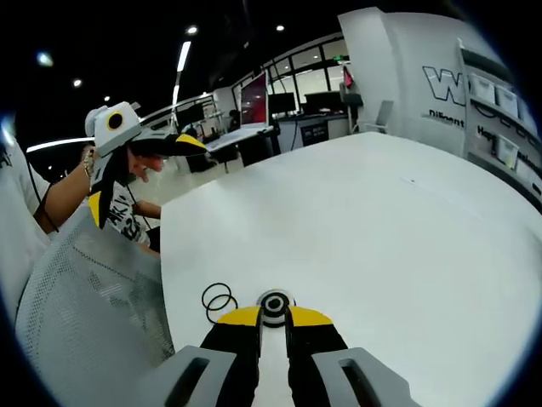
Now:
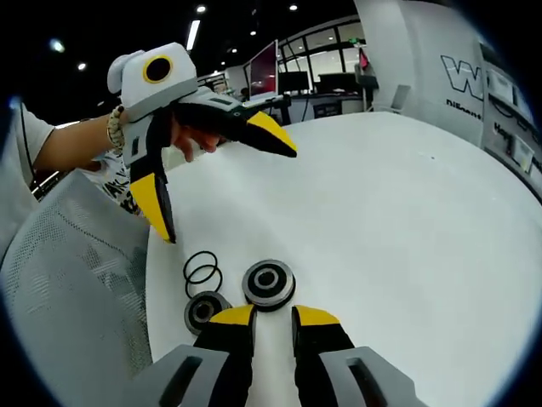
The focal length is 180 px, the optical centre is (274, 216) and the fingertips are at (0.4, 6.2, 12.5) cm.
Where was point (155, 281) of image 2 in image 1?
[177, 309]
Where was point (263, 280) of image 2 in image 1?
[272, 305]
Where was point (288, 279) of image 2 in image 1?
[290, 303]
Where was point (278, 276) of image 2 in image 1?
[283, 301]
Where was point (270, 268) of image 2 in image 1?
[277, 296]
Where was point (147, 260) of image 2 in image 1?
[165, 291]
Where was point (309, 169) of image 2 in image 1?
[299, 196]
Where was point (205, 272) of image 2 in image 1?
[222, 301]
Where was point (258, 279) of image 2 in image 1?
[268, 304]
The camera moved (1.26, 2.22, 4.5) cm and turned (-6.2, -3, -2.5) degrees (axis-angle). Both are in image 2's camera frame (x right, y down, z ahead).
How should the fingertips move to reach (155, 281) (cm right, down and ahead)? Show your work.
Match in image 1: (177, 309)
Lens distortion: too large to triangulate
Depth ≈ 17.1 cm
Right of the camera ≈ -14.3 cm
Down from the camera ≈ 7.8 cm
Offset = (right, down, depth) − fingertips = (-14.3, 7.8, 17.1) − (0.4, 6.2, 12.5) = (-14.7, 1.6, 4.6) cm
If I closed now, would that point be between the fingertips? no
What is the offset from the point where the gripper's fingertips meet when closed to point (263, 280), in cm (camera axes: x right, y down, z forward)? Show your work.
Match in image 1: (272, 305)
Lens distortion: small
Corrected for the turn = (272, 305) rotated by (6.2, 3, 2.5) degrees = (278, 282)
Shift in x = 278 − 263 = 15 px
Pixels from centre = 278 − 274 = 4 px
Depth = (focal length × move right − pixels from centre × move ahead) ÷ shift = (180 × 1.26 − 4 × 4.5) ÷ 15 = (226.8 − 18) ÷ 15 = 208.8 ÷ 15 = 13.9 cm
Right of the camera ≈ -0.9 cm
Down from the camera ≈ 5.2 cm
Offset = (right, down, depth) − fingertips = (-0.9, 5.2, 13.9) − (0.4, 6.2, 12.5) = (-1.3, -1.0, 1.4) cm
If I closed now, would that point be between the fingertips? maybe
